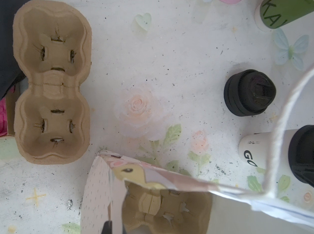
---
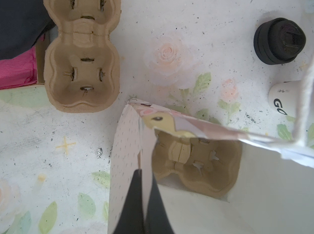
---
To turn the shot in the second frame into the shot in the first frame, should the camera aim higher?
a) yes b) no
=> a) yes
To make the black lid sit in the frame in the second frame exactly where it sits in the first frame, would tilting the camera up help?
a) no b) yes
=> b) yes
